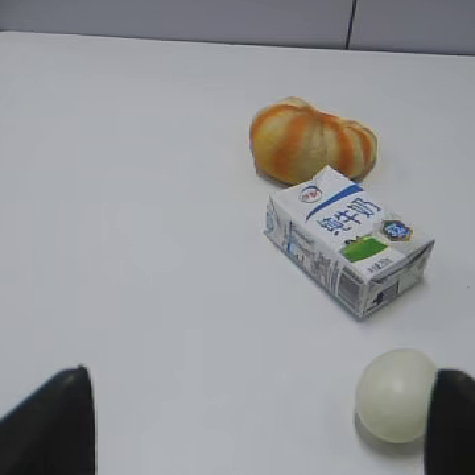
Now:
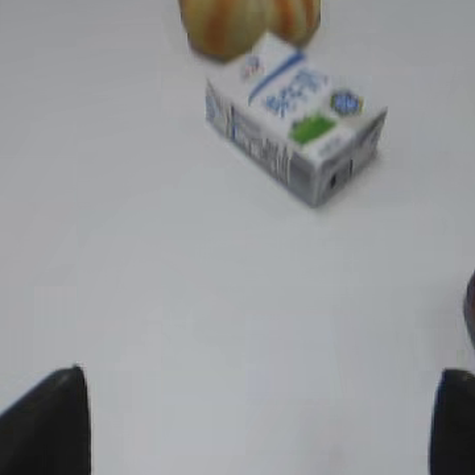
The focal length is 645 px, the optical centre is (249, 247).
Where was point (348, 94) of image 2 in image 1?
[399, 222]
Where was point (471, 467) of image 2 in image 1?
on the gripper
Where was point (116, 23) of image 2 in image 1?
[191, 145]
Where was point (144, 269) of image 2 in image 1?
[191, 363]
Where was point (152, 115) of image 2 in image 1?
[214, 226]
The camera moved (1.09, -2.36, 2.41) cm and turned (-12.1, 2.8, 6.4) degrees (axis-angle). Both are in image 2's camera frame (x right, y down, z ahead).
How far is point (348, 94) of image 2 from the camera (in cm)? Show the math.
Same point in image 1: (399, 222)
Lens distortion: small
With the camera's turn undone = (399, 222) rotated by (12.1, -2.8, -6.4) degrees = (359, 68)
Parallax in y = 68 - 94 = -26 px
Pixels from centre = 68 - 247 = -179 px
Depth = (focal length × move down - pixels from centre × move ahead) / parallax = (645 × (-2.36) - (-179) × 2.41) / (-26) = (-1522.2 - (-431.39)) / (-26) = -1090.81 / (-26) = 42.0 cm
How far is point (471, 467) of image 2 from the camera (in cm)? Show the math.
Same point in image 1: it moves with the camera, so can't triangulate
Depth by eye ≈ 10.1 cm
